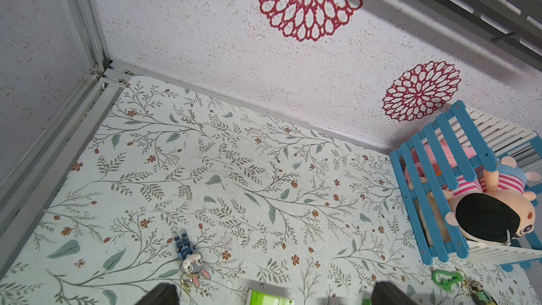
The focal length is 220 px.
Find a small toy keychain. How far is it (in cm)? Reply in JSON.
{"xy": [472, 287], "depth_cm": 52.5}
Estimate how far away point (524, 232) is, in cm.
50.6
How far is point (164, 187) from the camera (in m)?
0.39
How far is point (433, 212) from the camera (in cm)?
52.2
